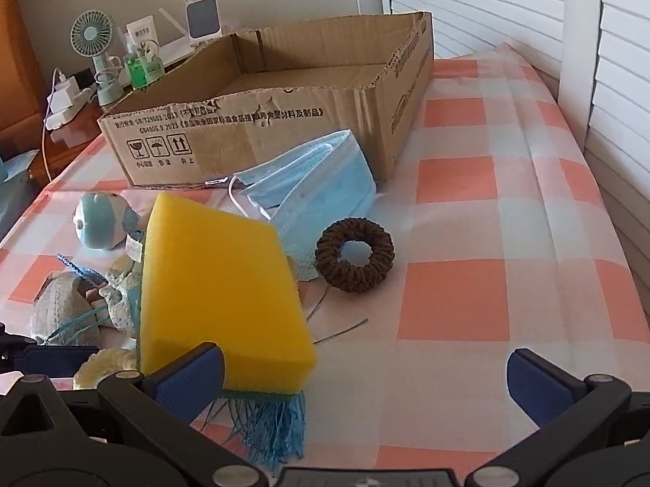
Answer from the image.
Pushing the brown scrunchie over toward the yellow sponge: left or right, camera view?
left
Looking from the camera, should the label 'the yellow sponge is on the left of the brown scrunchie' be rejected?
no
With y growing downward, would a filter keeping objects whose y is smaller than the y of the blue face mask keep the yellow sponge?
no
